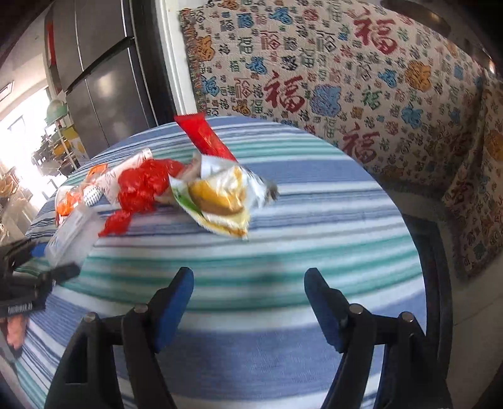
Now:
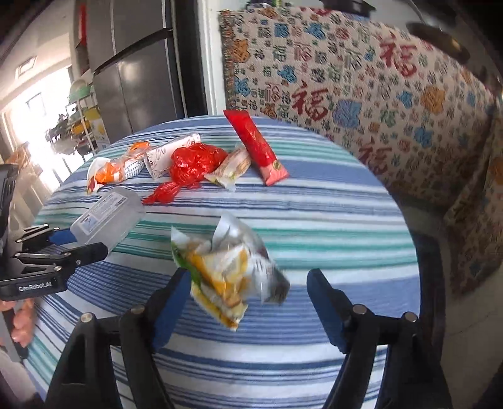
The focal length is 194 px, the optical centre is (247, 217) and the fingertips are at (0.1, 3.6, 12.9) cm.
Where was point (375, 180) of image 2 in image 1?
[364, 175]
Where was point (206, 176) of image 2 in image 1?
[157, 199]
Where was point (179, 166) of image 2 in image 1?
[125, 192]
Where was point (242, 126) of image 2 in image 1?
[196, 132]
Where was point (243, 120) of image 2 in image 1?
[197, 125]
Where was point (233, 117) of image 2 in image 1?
[186, 123]
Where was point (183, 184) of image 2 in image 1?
[133, 211]
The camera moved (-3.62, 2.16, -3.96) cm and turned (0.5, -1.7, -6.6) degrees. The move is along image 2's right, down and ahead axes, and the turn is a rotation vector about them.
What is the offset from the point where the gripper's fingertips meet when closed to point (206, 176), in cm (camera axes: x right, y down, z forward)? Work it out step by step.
In image 1: (157, 199)
Lens distortion: too large to triangulate
Depth ≈ 22.9 cm
Right of the camera ≈ -5.1 cm
Down from the camera ≈ -4.9 cm
From the fingertips = (right, down, depth) - fingertips = (-5.1, -4.9, 22.9) - (0.1, 3.6, 12.9) = (-5.2, -8.5, 10.0) cm
Between the fingers? no
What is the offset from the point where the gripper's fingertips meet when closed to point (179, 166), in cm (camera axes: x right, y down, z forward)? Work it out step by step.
In image 1: (125, 192)
Lens distortion: too large to triangulate
Depth ≈ 21.9 cm
Right of the camera ≈ -8.3 cm
Down from the camera ≈ -6.1 cm
From the fingertips = (right, down, depth) - fingertips = (-8.3, -6.1, 21.9) - (0.1, 3.6, 12.9) = (-8.4, -9.7, 9.0) cm
Between the fingers? no
